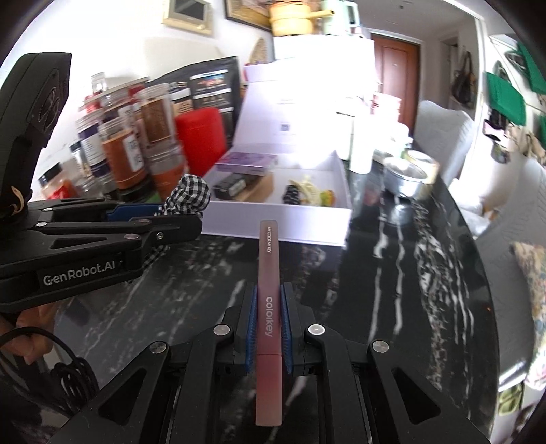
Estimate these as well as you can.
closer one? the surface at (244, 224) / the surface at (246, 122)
The surface at (244, 224).

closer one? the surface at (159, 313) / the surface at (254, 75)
The surface at (159, 313).

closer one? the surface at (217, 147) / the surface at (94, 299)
The surface at (94, 299).

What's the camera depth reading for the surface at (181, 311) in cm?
About 21.2 cm.

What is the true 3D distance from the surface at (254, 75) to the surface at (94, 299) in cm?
About 60.0 cm.

